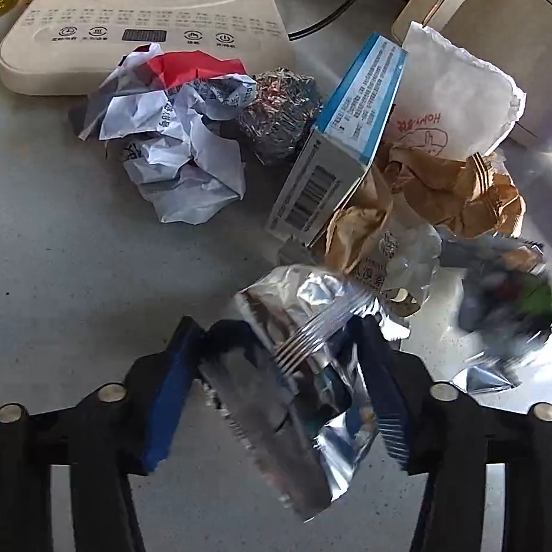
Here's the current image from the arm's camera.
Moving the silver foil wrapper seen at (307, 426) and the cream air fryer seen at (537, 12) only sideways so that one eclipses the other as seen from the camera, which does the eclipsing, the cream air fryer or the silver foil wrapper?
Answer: the silver foil wrapper
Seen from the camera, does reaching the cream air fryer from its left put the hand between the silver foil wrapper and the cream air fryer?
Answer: yes
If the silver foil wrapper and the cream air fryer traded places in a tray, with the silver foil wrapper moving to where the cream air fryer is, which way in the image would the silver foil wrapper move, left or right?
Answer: right
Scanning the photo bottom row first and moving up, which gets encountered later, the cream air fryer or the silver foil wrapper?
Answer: the cream air fryer
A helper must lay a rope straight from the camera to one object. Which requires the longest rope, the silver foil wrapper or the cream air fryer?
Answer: the cream air fryer
